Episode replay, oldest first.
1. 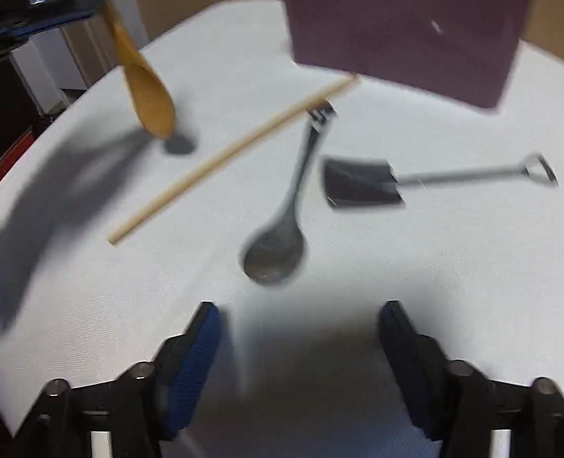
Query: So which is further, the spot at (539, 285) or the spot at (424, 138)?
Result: spot at (424, 138)
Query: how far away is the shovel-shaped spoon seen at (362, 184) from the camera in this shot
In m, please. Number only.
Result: 0.156
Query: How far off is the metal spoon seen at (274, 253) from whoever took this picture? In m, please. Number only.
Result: 0.141
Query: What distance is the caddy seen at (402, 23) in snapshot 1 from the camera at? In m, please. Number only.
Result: 0.163
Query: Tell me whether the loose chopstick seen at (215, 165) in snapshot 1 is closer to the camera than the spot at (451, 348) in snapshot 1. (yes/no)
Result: no
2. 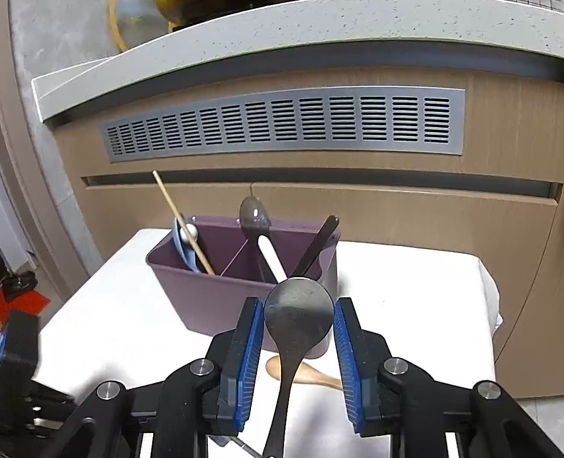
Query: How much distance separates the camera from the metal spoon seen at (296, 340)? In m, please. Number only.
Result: 0.123
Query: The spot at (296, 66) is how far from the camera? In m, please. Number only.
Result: 0.338
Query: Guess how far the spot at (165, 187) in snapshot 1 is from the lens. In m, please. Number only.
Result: 0.176
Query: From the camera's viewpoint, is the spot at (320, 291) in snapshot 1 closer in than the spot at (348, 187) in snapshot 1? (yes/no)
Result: yes
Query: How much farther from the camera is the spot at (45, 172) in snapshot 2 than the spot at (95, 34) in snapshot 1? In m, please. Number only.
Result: 0.114
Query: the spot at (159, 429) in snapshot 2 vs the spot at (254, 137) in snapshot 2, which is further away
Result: spot at (254, 137) in snapshot 2
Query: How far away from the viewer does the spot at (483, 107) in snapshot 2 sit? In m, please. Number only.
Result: 0.280
